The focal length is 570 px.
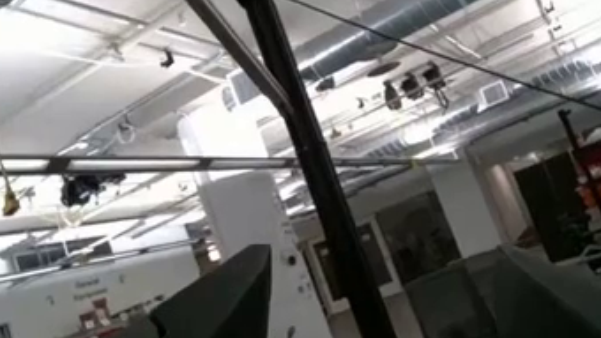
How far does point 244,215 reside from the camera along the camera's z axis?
4.16 m

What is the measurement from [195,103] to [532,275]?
4.41 meters

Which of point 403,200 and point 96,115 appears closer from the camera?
point 96,115

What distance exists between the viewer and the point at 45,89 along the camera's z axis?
3755 mm

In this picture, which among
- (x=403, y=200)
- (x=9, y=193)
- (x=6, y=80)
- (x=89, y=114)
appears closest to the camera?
(x=9, y=193)

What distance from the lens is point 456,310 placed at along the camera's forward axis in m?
3.40

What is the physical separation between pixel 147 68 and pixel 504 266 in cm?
407.8

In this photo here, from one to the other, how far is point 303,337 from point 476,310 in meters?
1.14

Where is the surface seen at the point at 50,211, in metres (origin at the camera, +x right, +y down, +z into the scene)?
(-2.222, 0.378, 5.213)

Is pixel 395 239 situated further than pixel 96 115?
Yes

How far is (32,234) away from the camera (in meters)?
5.36

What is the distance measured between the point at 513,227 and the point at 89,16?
3813 millimetres

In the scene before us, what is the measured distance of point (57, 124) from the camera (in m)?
4.25

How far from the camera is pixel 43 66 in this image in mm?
3501

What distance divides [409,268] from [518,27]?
91.71 inches

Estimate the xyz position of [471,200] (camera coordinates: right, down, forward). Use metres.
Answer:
(1.538, 0.286, 5.106)

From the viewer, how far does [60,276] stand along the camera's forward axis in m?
5.28

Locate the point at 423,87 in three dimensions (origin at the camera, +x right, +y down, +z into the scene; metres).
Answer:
(1.117, -0.737, 5.167)

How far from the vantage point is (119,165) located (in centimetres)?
352.9

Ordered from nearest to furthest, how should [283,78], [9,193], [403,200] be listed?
1. [283,78]
2. [9,193]
3. [403,200]

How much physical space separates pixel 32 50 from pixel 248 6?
2.94m

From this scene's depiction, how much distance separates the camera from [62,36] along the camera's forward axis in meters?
3.31
